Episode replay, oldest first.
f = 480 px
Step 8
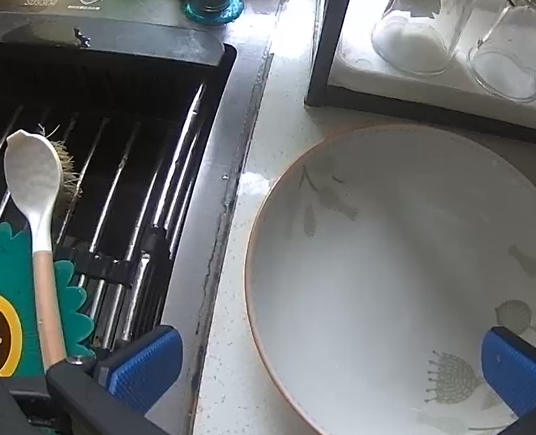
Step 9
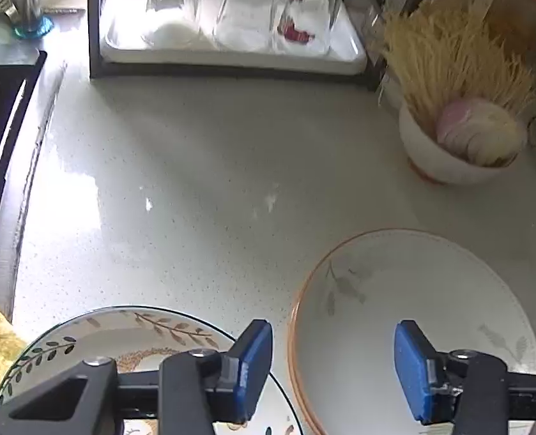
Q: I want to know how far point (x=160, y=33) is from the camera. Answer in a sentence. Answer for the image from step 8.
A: Measured from the camera, point (x=160, y=33) is 12.7 inches away.
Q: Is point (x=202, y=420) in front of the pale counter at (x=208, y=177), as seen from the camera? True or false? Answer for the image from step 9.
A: true
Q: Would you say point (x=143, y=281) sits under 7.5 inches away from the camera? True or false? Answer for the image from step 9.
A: false
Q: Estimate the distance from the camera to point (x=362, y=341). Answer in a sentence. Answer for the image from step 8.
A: By my estimate, point (x=362, y=341) is 9.3 inches from the camera.
